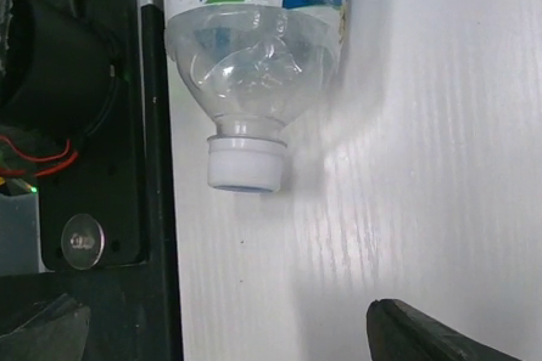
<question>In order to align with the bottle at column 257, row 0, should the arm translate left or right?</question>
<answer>right</answer>
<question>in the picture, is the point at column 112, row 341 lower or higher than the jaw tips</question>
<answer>lower</answer>
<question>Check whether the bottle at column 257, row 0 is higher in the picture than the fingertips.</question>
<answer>yes</answer>
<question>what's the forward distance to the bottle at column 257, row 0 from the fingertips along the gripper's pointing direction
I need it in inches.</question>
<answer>3.8</answer>
